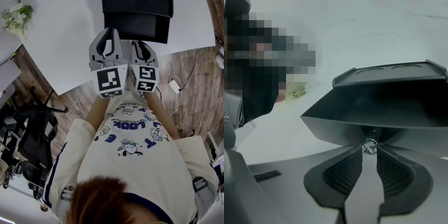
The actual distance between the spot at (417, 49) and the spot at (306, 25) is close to sixty-three centimetres.
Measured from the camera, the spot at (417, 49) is thirty-two centimetres away.
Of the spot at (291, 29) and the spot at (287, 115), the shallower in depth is the spot at (287, 115).
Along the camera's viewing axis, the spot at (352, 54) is forty-four centimetres out.
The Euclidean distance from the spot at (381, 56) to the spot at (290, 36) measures fifty-two centimetres.
